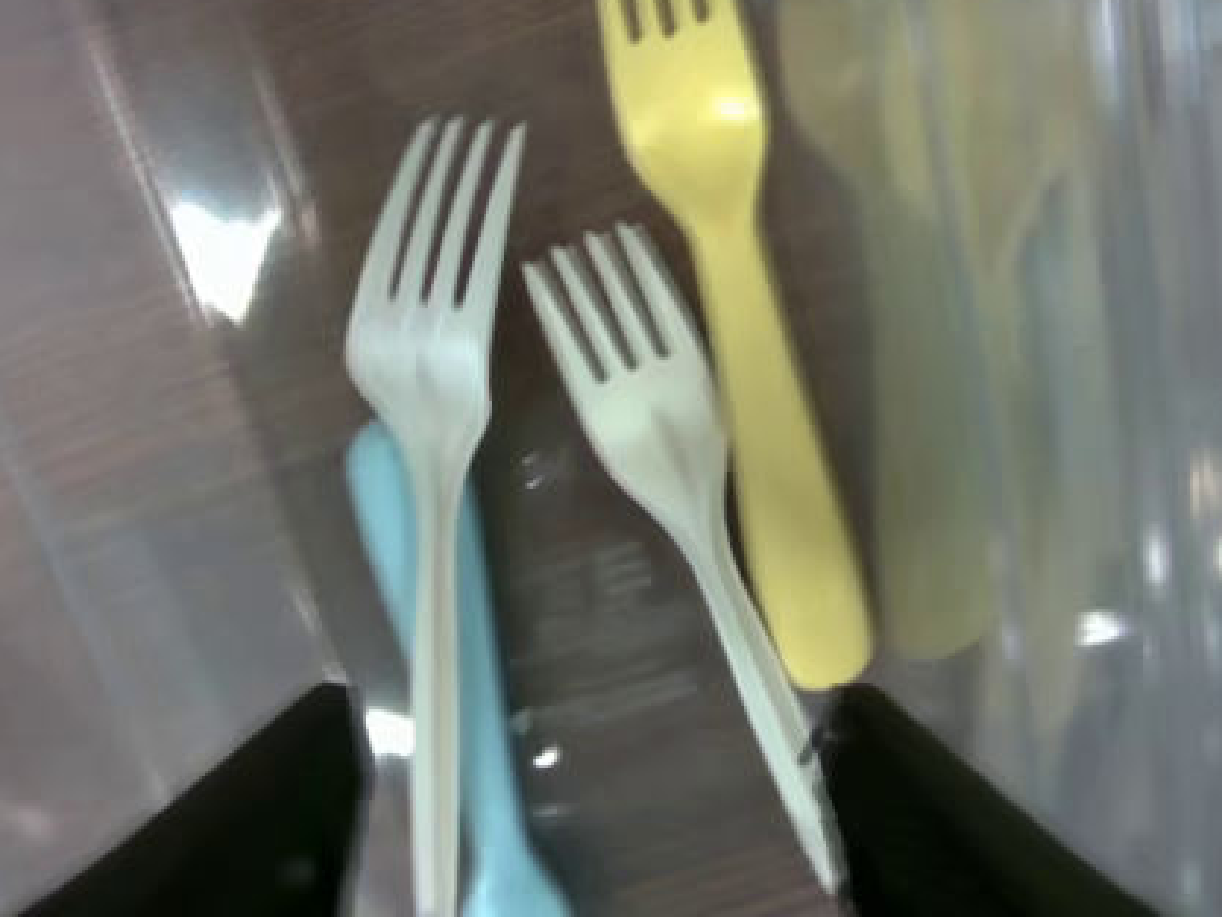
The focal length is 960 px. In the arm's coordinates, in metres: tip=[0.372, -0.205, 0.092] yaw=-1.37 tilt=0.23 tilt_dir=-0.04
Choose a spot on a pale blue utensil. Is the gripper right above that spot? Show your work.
Pale blue utensil: at (385, 525)
Where the gripper would land: (572, 440)
Offset right in the picture ≈ -0.038 m
Offset up in the picture ≈ -0.016 m
Picture right, in the arm's axes = (cos(yaw), sin(yaw)) = (cos(-1.37), sin(-1.37)) = (0.199, -0.980)
Picture up, in the arm's axes = (-sin(yaw), cos(yaw)) = (0.980, 0.199)
Move = offset right × picture right + offset up × picture up = -0.038 × (0.199, -0.980) + (-0.016) × (0.980, 0.199) = (-0.023, 0.034) m
Target = tip + move = (0.372, -0.205) + (-0.023, 0.034) = (0.349, -0.171) m
Length of the move = √((-0.023)² + 0.034²) = 0.041 m
Lined up (within 0.02 m)? 0.041 ≥ 0.02, so no
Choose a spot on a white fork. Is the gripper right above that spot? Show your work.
White fork: at (417, 347)
Where the gripper would land: (572, 440)
Offset right in the picture ≈ -0.029 m
Offset up in the picture ≈ 0.021 m
Picture right, in the arm's axes = (cos(yaw), sin(yaw)) = (cos(-1.37), sin(-1.37)) = (0.199, -0.980)
Picture up, in the arm's axes = (-sin(yaw), cos(yaw)) = (0.980, 0.199)
Move = offset right × picture right + offset up × picture up = -0.029 × (0.199, -0.980) + 0.021 × (0.980, 0.199) = (0.015, 0.033) m
Target = tip + move = (0.372, -0.205) + (0.015, 0.033) = (0.387, -0.172) m
Length of the move = √(0.015² + 0.033²) = 0.036 m
Lined up (within 0.02 m)? 0.036 ≥ 0.02, so no
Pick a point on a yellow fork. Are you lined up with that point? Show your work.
Yellow fork: at (678, 51)
Where the gripper would land: (572, 440)
Offset right in the picture ≈ 0.018 m
Offset up in the picture ≈ 0.075 m
Picture right, in the arm's axes = (cos(yaw), sin(yaw)) = (cos(-1.37), sin(-1.37)) = (0.199, -0.980)
Picture up, in the arm's axes = (-sin(yaw), cos(yaw)) = (0.980, 0.199)
Move = offset right × picture right + offset up × picture up = 0.018 × (0.199, -0.980) + 0.075 × (0.980, 0.199) = (0.077, -0.003) m
Target = tip + move = (0.372, -0.205) + (0.077, -0.003) = (0.449, -0.208) m
Length of the move = √(0.077² + (-0.003)²) = 0.077 m
Lined up (within 0.02 m)? 0.077 ≥ 0.02, so no
